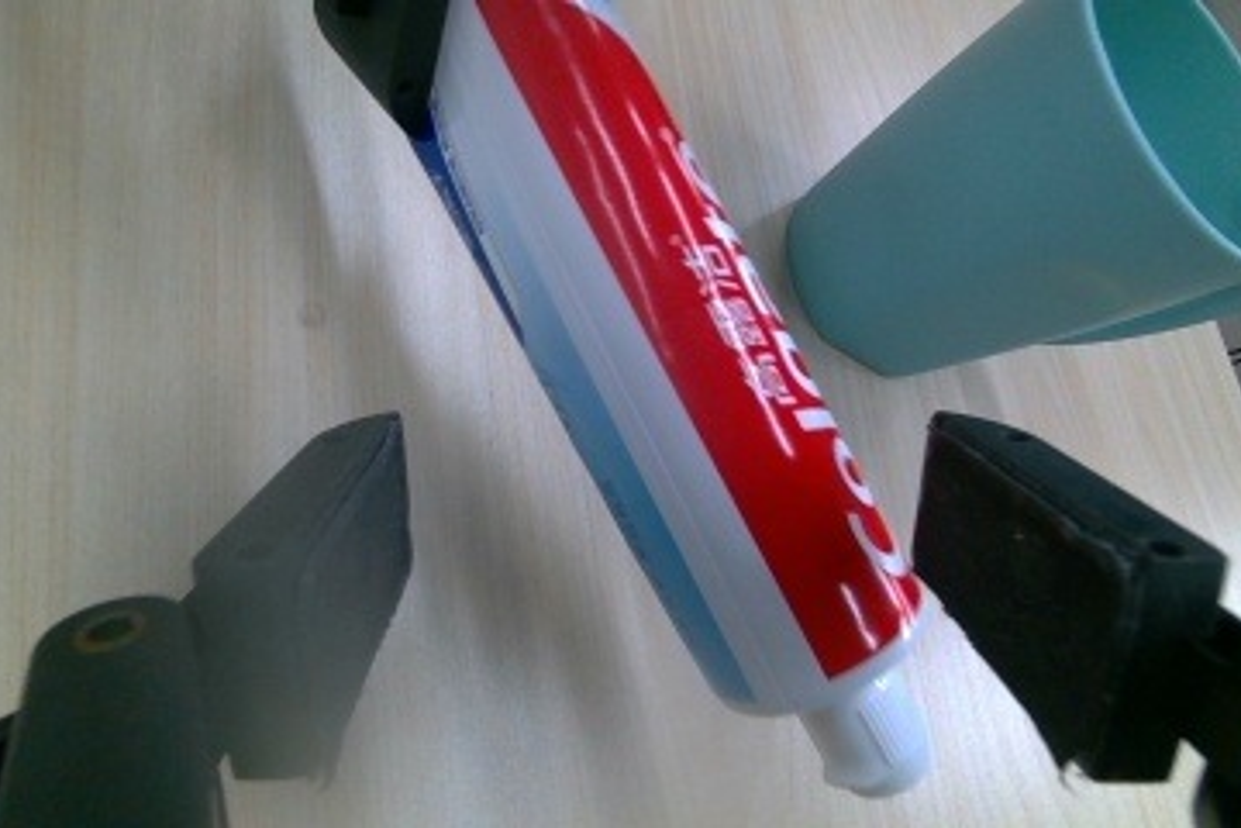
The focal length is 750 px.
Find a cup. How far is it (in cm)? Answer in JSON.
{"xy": [1066, 201], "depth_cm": 16.3}
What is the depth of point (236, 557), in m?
0.065
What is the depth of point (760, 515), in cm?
10.3
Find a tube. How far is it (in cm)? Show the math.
Position in the image: (553, 150)
Edge pixels: (580, 447), (786, 335)
Size in the image = sqrt((786 - 580)^2 + (447 - 335)^2) = 234 px
Physical size ≈ 3.4 cm
Depth = focal length * physical size / size in the image = 750 * 3.4 / 234 = 10.9 cm
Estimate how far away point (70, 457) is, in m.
0.133
